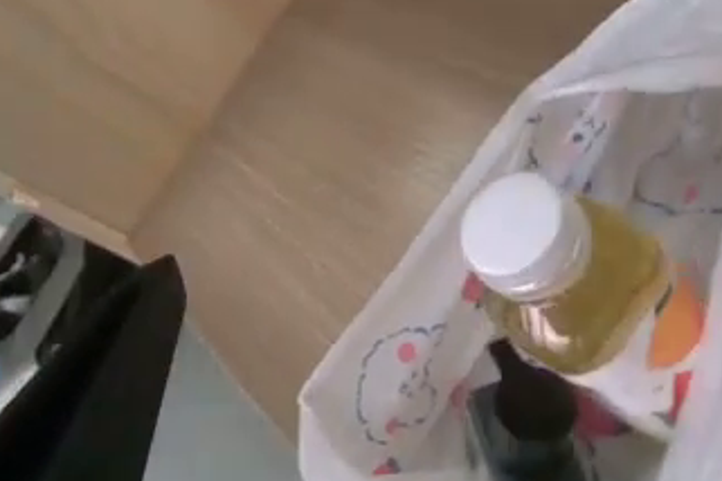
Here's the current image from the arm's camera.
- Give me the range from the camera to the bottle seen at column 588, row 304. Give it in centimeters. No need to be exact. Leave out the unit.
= 26
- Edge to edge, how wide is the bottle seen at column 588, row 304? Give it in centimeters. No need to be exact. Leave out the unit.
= 6
